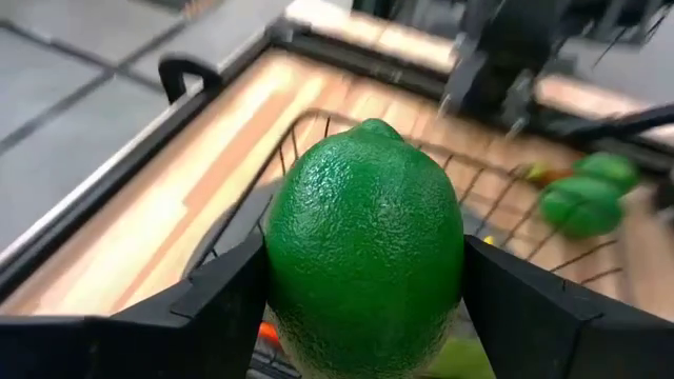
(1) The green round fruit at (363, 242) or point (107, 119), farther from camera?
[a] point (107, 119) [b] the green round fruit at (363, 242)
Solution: a
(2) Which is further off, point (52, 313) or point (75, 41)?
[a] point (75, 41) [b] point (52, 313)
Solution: a
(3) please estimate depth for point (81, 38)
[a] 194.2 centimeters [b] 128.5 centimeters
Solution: a
